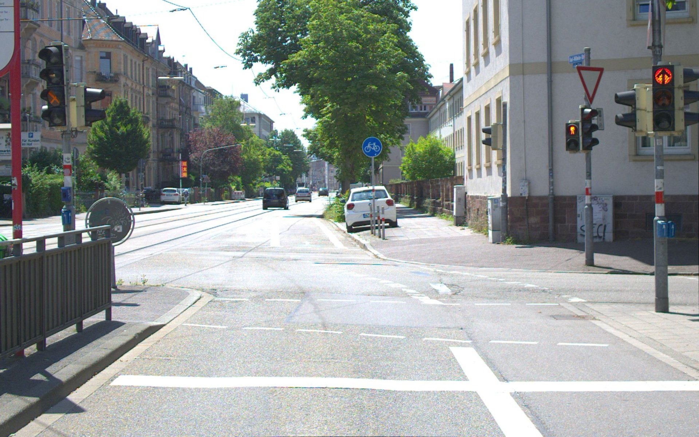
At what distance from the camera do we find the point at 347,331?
537 inches

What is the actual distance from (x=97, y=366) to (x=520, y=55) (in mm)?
20355

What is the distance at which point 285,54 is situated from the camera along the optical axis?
66.2 meters

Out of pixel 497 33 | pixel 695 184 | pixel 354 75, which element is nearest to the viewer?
pixel 695 184

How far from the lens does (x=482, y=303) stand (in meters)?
17.3

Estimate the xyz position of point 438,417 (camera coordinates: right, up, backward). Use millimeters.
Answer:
(625, -1381, -8534)

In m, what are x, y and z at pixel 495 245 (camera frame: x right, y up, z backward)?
(3.47, -0.74, -29.18)

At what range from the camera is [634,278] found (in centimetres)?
2155

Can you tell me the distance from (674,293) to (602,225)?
10.1 meters

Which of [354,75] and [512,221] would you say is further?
[354,75]

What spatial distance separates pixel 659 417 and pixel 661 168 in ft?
65.0

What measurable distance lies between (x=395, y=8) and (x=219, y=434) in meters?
63.1

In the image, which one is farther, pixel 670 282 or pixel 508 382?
pixel 670 282

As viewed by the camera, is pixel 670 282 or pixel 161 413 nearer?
pixel 161 413

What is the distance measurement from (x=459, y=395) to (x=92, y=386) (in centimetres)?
280

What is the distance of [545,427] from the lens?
27.0 feet

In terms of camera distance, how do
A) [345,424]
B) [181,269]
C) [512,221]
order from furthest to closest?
[512,221] > [181,269] > [345,424]

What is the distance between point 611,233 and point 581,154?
4.42m

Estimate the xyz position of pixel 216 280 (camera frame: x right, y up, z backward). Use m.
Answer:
(-2.09, -1.05, -19.86)

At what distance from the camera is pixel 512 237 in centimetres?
2931

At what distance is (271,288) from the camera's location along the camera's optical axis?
18.5 m

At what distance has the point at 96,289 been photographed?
12.3 metres

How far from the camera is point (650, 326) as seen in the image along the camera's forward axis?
14.2 meters
